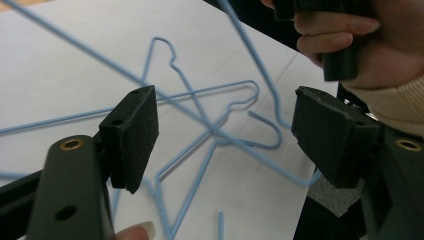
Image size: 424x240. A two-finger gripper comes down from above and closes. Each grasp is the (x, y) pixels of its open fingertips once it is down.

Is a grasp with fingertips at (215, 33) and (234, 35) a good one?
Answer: No

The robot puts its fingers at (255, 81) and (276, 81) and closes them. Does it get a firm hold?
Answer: No

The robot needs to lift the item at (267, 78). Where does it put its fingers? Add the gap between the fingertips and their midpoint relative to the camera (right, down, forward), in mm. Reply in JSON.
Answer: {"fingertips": [[242, 52], [259, 53]], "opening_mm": 36, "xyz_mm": [75, -128, 414]}

